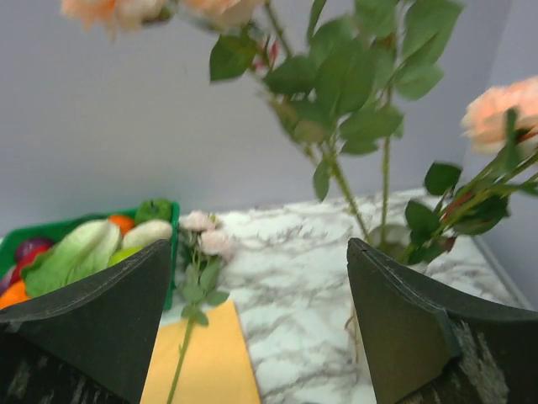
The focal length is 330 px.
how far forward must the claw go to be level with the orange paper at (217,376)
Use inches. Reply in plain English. 1.4 in.
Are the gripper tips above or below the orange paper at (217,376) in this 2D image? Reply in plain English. In the 2D image, the gripper tips are above the orange paper at (217,376).
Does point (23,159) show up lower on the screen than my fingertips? No.
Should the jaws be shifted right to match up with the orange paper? No.
